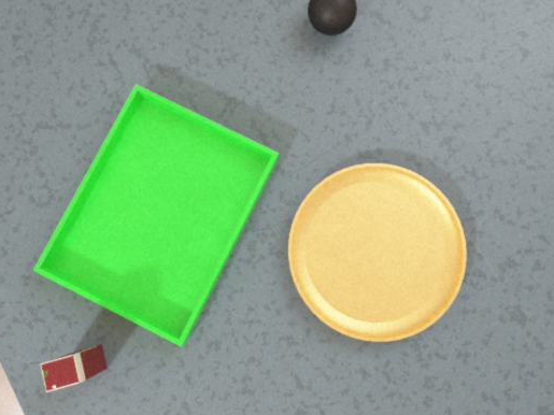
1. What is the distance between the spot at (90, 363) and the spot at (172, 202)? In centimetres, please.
13
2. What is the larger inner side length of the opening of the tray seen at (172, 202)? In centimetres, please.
16
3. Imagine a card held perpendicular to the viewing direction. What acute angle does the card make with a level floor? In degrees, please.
7
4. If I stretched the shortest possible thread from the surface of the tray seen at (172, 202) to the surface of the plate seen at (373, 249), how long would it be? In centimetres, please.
3
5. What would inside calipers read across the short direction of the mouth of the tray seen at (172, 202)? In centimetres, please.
12
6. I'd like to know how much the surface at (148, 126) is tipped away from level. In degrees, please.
0
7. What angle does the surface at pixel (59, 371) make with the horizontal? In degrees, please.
0
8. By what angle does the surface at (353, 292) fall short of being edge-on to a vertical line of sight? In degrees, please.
90
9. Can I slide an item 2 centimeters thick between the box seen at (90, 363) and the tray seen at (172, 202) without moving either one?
Yes
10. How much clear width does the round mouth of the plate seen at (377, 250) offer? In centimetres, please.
13
